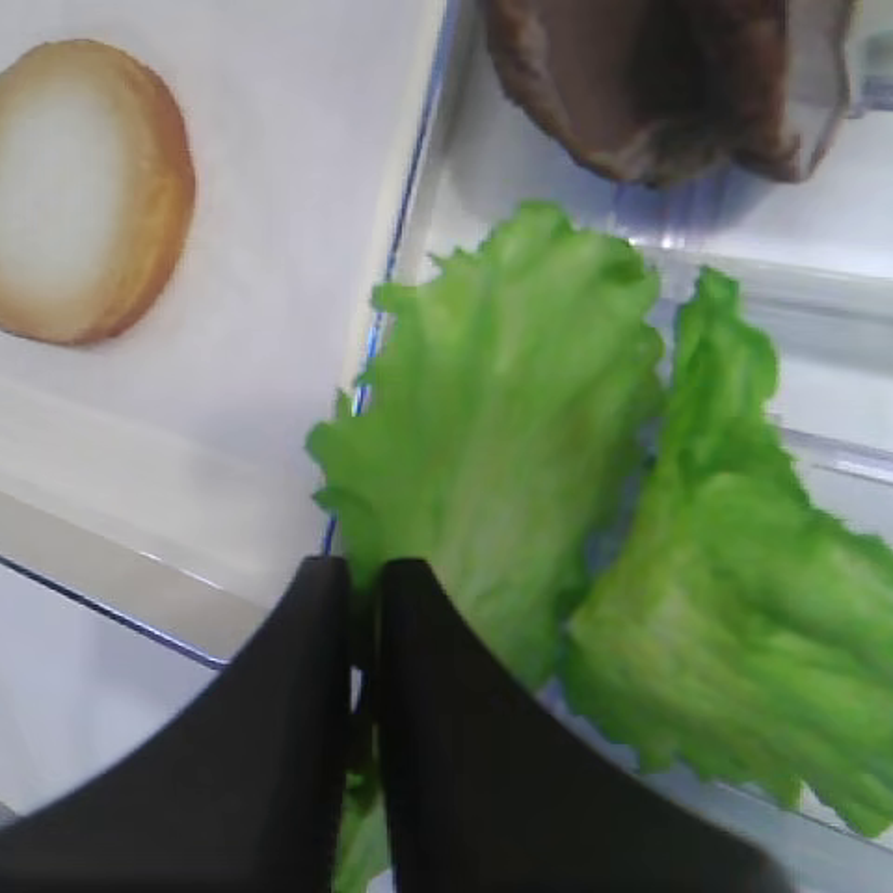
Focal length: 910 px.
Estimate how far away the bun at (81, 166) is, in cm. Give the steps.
Physical size ≈ 9.0 cm
Edge pixels: (29, 336), (117, 50)
Size in the image = sqrt((117 - 29)^2 + (336 - 50)^2) = 299 px
Depth = focal length * physical size / size in the image = 910 * 9.0 / 299 = 27.4 cm
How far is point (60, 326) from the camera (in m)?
0.277
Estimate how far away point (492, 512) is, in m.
0.146
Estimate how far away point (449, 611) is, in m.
0.101
